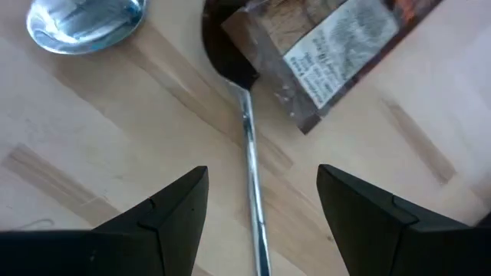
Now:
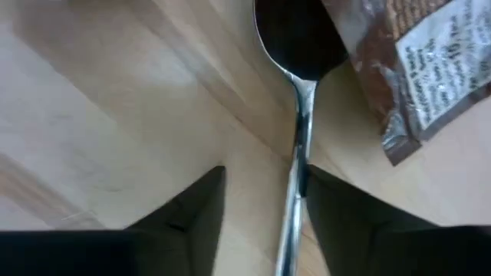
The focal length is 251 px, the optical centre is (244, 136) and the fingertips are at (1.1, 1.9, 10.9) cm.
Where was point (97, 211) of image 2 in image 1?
[108, 196]
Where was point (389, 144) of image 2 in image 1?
[300, 121]
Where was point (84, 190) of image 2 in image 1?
[99, 180]
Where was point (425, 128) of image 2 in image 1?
[320, 107]
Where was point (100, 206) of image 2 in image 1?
[110, 192]
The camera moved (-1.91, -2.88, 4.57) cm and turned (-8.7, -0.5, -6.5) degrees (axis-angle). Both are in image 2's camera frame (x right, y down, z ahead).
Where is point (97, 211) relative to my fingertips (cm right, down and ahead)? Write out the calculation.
In image 1: (108, 196)
Lens distortion: small
Corrected for the turn = (108, 196) rotated by (8.7, 0.5, 6.5) degrees = (110, 142)
Parallax in y = 142 - 211 = -69 px
Pixels from centre = 142 - 136 = 6 px
Depth = (focal length · move down - pixels from centre · move ahead) / parallax = (251 · (-2.88) - 6 · 4.57) / (-69) = (-722.88 - 27.42) / (-69) = -750.3 / (-69) = 10.9 cm
Right of the camera = (x - centre x) · depth / focal length = (97 - 244) · 10.9 / 251 = -6.4 cm
Down from the camera = (y - centre y) · depth / focal length = (211 - 136) · 10.9 / 251 = 3.3 cm
From the fingertips = (right, down, depth) - fingertips = (-6.4, 3.3, 10.9) - (1.1, 1.9, 10.9) = (-7.5, 1.4, 0.0) cm
Between the fingers? no
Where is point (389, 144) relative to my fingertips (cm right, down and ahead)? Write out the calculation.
In image 1: (300, 121)
Lens distortion: small
Corrected for the turn = (300, 121) rotated by (8.7, 0.5, 6.5) degrees = (307, 89)
Parallax in x = 307 - 389 = -82 px
Pixels from centre = 307 - 244 = 63 px
Depth = (focal length · move right - pixels from centre · move ahead) / parallax = (251 · (-1.91) - 63 · 4.57) / (-82) = (-479.41 - 287.91) / (-82) = -767.32 / (-82) = 9.4 cm
Right of the camera = (x - centre x) · depth / focal length = (389 - 244) · 9.4 / 251 = 5.4 cm
Down from the camera = (y - centre y) · depth / focal length = (144 - 136) · 9.4 / 251 = 0.3 cm
From the fingertips = (right, down, depth) - fingertips = (5.4, 0.3, 9.4) - (1.1, 1.9, 10.9) = (4.3, -1.6, -1.5) cm
Between the fingers? no
